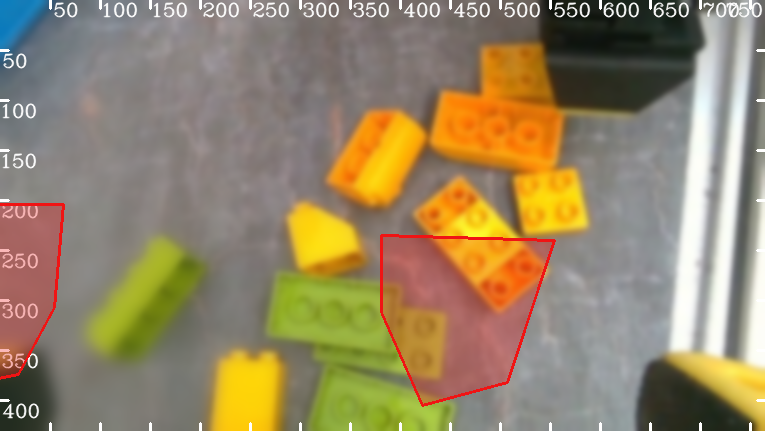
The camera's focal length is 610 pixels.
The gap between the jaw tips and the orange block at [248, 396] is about 22.4 cm.
